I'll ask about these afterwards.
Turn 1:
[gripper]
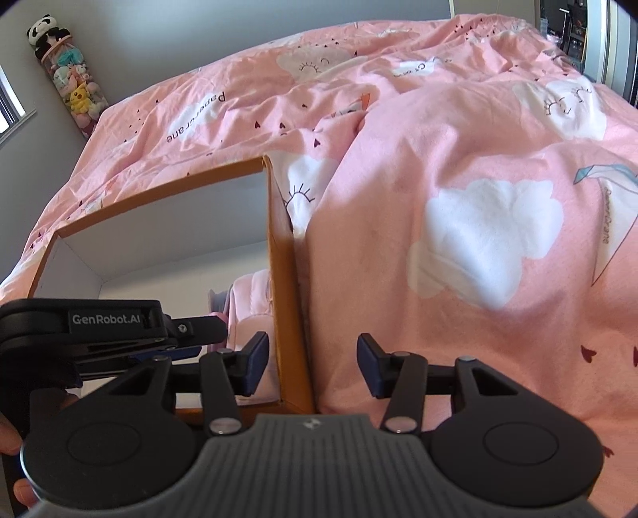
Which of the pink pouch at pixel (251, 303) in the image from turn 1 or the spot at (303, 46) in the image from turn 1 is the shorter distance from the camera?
The pink pouch at pixel (251, 303) in the image from turn 1.

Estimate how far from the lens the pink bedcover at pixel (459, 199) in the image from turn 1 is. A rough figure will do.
0.22 m from the camera.

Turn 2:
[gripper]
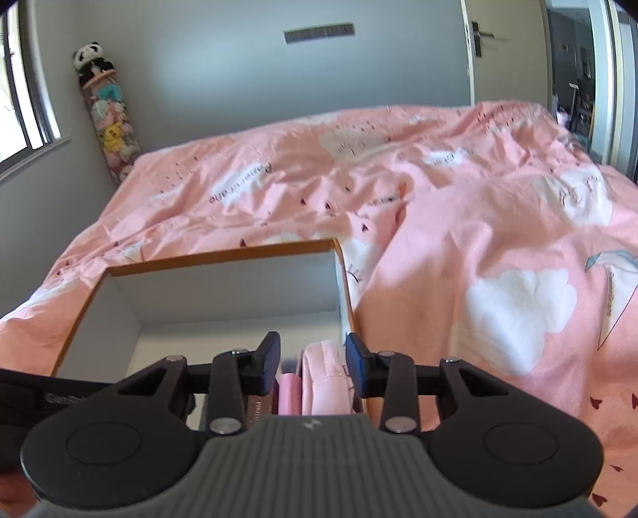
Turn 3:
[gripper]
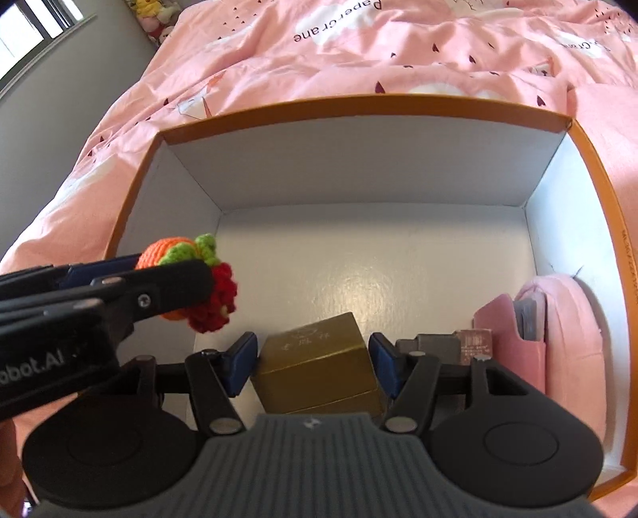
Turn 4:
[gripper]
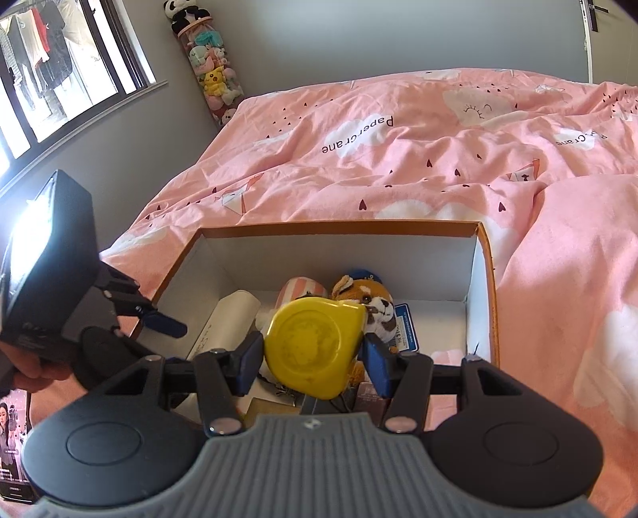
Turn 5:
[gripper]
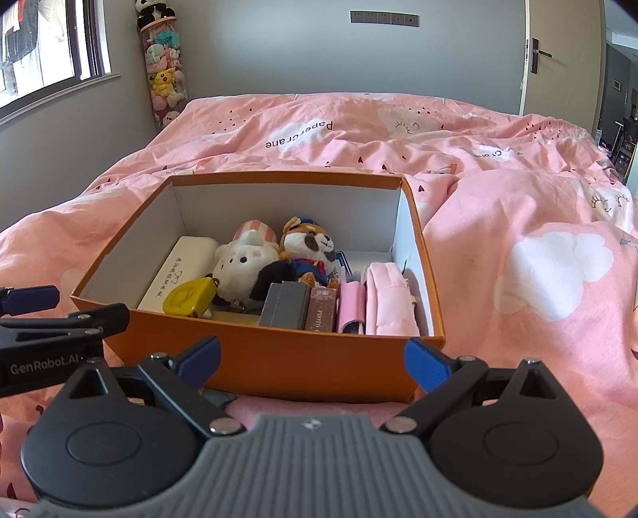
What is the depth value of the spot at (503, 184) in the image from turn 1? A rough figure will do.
Estimated at 0.21 m.

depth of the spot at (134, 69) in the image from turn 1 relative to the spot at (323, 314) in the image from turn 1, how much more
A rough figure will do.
1.11 m, approximately.

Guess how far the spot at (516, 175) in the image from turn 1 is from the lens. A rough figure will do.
It's about 0.21 m away.

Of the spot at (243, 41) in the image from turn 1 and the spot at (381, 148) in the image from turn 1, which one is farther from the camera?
The spot at (243, 41) in the image from turn 1 is the more distant one.

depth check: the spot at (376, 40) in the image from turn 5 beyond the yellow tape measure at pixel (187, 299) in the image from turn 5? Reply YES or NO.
YES

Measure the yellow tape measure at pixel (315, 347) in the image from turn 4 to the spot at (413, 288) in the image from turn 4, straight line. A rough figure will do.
approx 0.20 m

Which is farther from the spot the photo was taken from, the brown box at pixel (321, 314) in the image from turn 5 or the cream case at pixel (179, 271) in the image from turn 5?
The cream case is further.

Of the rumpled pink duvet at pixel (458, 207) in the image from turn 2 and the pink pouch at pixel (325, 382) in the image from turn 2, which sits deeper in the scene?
The rumpled pink duvet lies farther out.

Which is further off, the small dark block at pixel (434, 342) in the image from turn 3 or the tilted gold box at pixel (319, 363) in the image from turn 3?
The small dark block lies farther out.

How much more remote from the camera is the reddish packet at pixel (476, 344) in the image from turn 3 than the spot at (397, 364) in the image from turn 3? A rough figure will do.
Just about 0.05 m.

